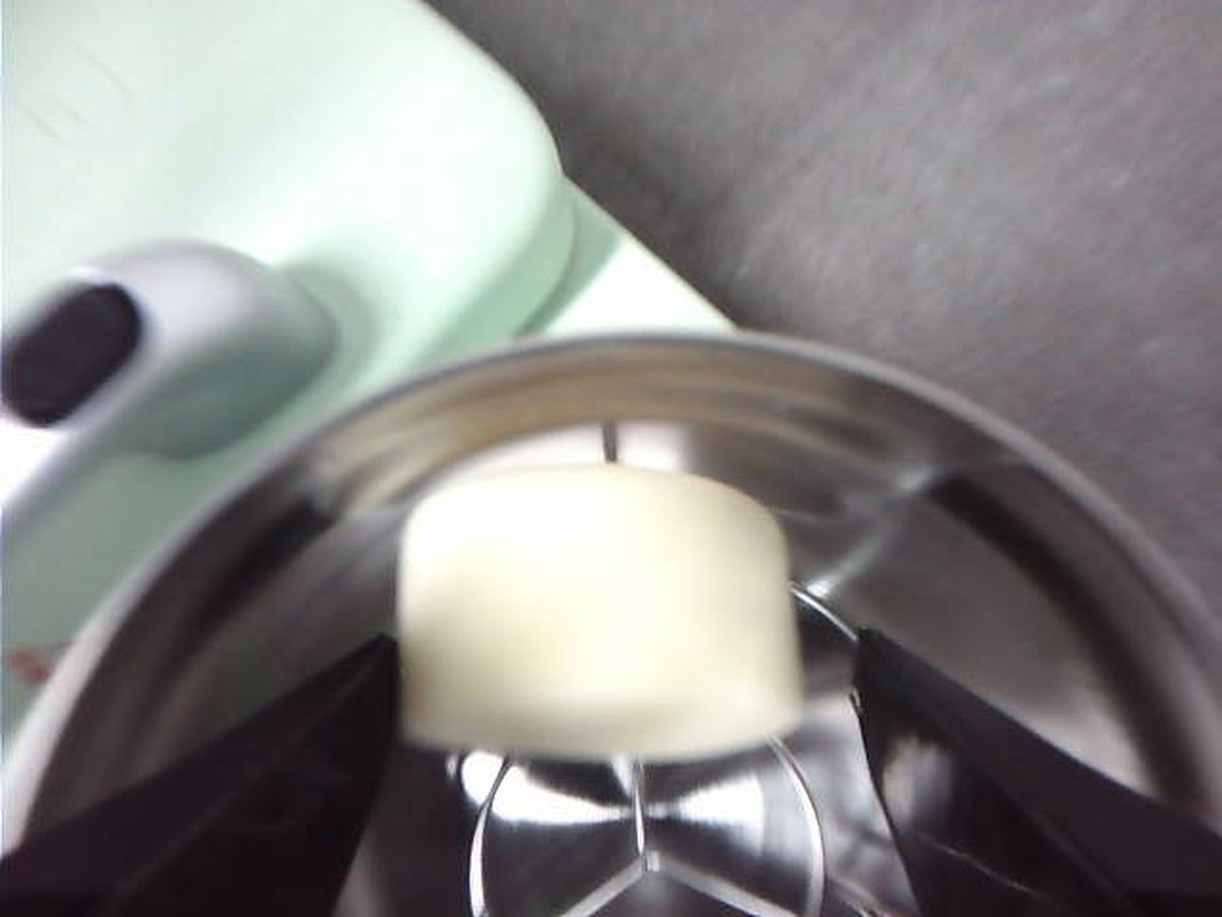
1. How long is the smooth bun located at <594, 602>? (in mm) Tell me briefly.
Estimated 53 mm.
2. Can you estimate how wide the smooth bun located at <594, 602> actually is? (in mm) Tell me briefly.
About 37 mm, judging by the image.
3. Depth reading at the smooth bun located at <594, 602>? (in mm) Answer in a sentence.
I'd say 108 mm.
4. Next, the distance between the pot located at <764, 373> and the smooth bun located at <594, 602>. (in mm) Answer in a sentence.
My estimate is 36 mm.
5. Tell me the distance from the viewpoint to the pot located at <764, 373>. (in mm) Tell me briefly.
Maybe 108 mm.
